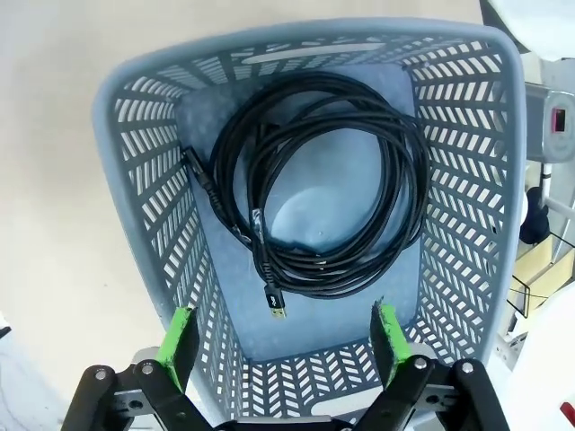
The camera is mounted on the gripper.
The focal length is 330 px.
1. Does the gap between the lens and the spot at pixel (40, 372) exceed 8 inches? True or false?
true
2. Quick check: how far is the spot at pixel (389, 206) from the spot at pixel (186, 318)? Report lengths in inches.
~8.1 inches
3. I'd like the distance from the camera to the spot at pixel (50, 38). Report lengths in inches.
~7.6 inches
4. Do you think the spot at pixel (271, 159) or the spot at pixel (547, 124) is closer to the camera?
the spot at pixel (271, 159)
